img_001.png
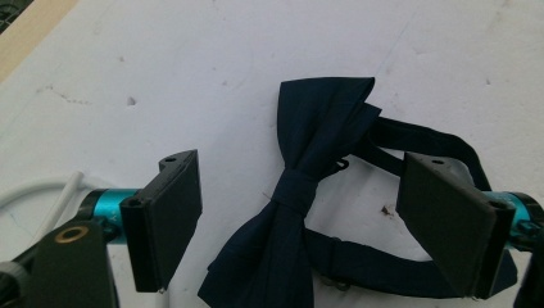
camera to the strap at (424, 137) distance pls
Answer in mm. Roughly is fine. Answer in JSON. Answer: {"answer_mm": 123}
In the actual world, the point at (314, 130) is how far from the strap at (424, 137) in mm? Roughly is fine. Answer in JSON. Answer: {"answer_mm": 48}
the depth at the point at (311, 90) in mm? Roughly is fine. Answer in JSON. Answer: {"answer_mm": 139}
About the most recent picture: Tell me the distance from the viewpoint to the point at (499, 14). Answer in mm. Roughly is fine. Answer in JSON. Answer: {"answer_mm": 150}
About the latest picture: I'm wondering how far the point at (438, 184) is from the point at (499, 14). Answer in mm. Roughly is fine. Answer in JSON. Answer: {"answer_mm": 135}
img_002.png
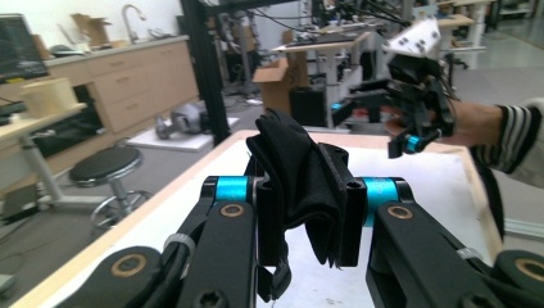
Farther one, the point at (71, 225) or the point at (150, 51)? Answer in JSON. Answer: {"answer": "point at (150, 51)"}
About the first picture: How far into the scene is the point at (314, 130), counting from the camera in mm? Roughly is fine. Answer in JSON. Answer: {"answer_mm": 131}
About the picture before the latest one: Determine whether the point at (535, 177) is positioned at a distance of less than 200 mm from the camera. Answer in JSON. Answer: {"answer": true}
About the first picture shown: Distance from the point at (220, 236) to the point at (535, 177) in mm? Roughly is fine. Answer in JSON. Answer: {"answer_mm": 152}
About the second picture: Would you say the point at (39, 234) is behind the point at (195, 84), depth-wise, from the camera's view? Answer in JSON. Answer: {"answer": false}
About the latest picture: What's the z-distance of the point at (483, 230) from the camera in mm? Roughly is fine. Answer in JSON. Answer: {"answer_mm": 366}
